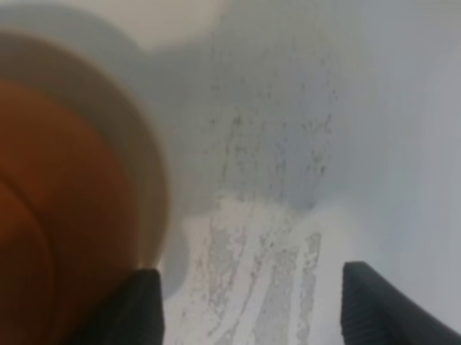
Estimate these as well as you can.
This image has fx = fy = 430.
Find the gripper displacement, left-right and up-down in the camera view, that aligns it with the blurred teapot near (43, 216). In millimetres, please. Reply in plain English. You'd go 49 millimetres left and 25 millimetres up.
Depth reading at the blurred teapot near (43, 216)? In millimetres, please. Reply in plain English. The camera is 104 millimetres from the blurred teapot near (43, 216).
